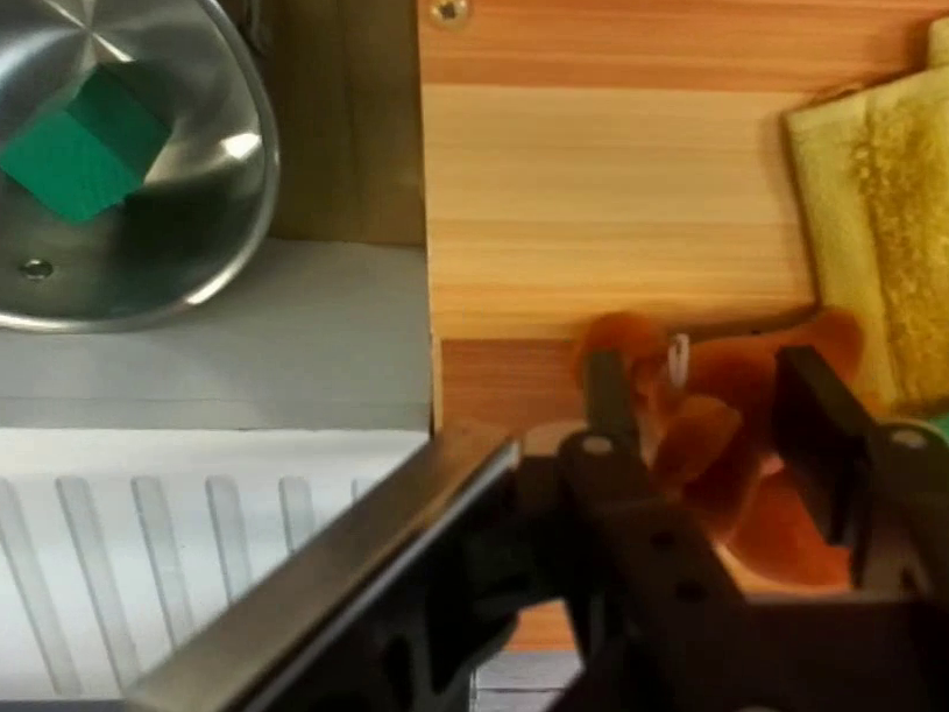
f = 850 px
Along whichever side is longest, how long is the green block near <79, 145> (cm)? That's around 4.0 cm.
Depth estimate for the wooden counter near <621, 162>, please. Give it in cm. Its depth is about 17.9 cm.
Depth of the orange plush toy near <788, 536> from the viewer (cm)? I'd say 16.5 cm.
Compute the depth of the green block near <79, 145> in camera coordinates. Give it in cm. Its depth is about 23.2 cm.
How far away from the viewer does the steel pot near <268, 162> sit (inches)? Around 8.5 in.
